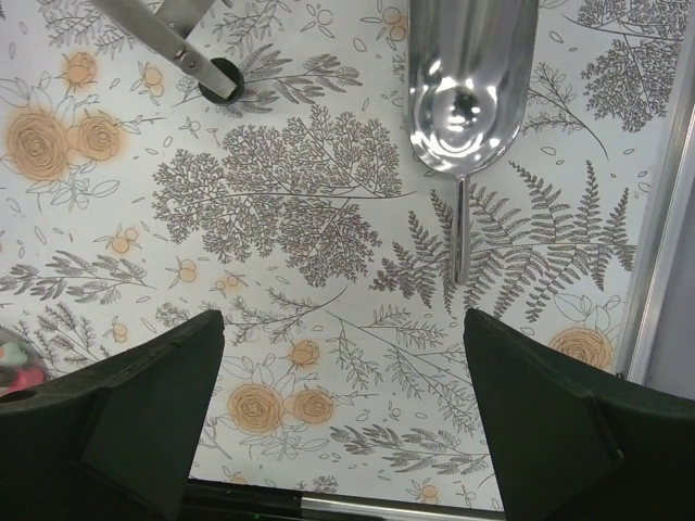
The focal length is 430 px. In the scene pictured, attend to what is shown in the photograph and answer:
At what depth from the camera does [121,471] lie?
8.2 cm

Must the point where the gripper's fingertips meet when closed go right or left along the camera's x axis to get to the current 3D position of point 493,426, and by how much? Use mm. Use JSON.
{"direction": "right", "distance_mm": 43}

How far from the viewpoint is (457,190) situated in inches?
9.86

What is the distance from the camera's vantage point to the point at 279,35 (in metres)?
0.238

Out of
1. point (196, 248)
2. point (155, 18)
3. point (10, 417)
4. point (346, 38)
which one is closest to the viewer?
point (10, 417)

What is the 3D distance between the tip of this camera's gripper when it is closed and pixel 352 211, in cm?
12.1

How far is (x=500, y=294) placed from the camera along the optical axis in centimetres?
26.3

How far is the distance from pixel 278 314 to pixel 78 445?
0.209 metres

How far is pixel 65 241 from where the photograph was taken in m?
0.278

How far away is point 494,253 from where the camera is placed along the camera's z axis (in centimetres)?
25.7

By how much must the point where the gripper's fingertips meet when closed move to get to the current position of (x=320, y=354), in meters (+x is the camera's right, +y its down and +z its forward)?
(-0.016, 0.040, 0.133)

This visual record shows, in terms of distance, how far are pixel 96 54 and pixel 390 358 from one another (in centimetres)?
25.8

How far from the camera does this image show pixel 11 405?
67mm

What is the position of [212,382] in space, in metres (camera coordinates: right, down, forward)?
(-0.043, 0.037, 0.135)

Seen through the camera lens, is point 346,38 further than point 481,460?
No

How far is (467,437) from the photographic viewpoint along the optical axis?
0.288 meters

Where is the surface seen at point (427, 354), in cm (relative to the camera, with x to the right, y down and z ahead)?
(5.1, 5.8, 27.6)

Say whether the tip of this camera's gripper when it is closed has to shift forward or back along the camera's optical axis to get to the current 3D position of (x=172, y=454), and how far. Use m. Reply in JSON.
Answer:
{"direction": "back", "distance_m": 0.044}

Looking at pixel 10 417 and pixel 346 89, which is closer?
pixel 10 417

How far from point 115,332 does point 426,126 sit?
244mm

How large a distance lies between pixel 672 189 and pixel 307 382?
25.0 centimetres

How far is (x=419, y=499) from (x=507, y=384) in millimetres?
237

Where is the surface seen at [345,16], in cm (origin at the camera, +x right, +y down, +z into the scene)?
(-0.1, -13.7, 23.3)

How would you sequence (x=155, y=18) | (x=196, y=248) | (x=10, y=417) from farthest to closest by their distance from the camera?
(x=196, y=248), (x=155, y=18), (x=10, y=417)

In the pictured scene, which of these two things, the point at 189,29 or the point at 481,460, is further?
the point at 481,460

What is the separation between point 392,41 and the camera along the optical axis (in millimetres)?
234

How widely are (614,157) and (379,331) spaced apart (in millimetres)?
170
